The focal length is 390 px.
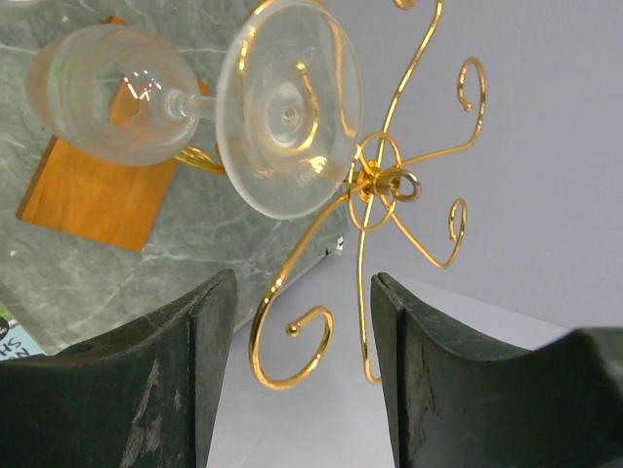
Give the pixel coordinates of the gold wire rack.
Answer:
(376, 179)

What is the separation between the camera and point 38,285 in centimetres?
38.7

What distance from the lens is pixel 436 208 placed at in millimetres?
611

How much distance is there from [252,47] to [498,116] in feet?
1.527

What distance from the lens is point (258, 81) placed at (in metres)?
0.118

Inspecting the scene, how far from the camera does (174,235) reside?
0.490 meters

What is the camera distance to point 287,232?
64.8 centimetres

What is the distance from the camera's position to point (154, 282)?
1.588ft

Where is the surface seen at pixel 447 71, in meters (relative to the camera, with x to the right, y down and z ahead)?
(0.181, -0.215, 0.501)

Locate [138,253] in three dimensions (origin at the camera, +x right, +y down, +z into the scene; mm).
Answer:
(-206, 23, 459)

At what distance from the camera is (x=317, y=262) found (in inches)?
30.95

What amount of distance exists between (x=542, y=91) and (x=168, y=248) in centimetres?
49.2

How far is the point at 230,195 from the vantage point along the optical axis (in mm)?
543

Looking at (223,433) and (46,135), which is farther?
(223,433)

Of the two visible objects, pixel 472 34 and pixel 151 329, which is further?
pixel 472 34

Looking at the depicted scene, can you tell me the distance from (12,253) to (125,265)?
11.0 centimetres

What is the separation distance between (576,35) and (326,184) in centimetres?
41.8

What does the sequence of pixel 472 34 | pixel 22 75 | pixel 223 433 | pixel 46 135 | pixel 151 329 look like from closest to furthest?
1. pixel 151 329
2. pixel 22 75
3. pixel 46 135
4. pixel 472 34
5. pixel 223 433
